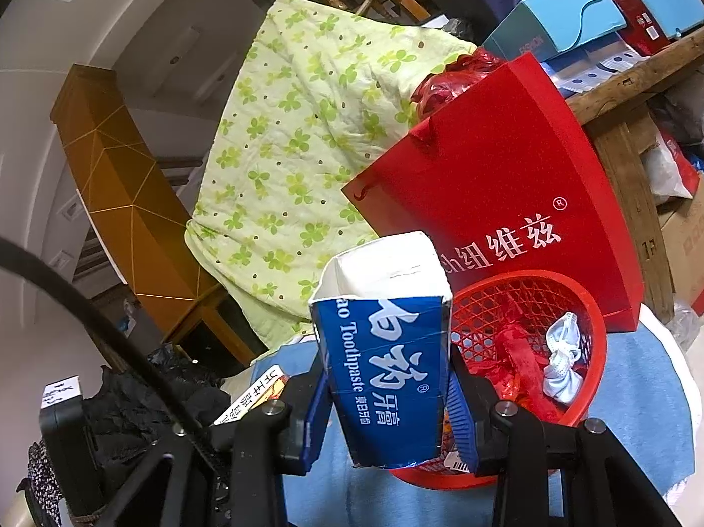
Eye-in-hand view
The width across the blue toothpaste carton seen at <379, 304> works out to 38 millimeters.
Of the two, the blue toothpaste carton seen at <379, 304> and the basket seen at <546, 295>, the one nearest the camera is the blue toothpaste carton.
